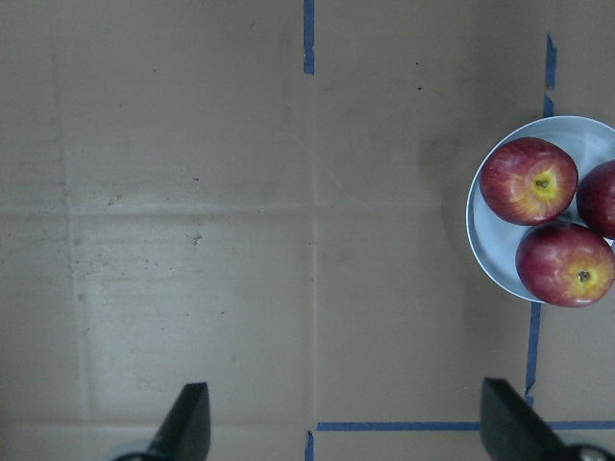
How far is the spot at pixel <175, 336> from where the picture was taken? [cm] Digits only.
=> 47.0
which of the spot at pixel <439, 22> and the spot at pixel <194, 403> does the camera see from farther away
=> spot at pixel <439, 22>
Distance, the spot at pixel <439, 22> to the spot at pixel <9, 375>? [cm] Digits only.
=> 57.8
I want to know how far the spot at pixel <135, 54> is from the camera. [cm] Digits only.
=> 43.3
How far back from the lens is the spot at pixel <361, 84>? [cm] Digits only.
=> 43.6
